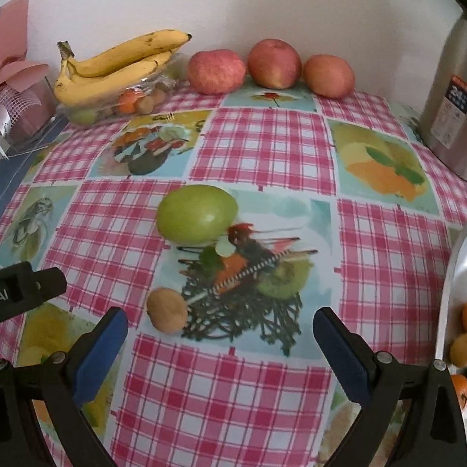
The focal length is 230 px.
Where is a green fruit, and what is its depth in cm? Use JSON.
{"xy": [193, 214], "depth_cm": 13.4}
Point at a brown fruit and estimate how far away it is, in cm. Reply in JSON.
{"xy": [167, 307], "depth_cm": 11.9}
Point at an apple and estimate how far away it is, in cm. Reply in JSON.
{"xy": [218, 71], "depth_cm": 22.5}
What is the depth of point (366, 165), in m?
0.170
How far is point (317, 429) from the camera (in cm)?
9.1
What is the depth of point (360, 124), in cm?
20.3
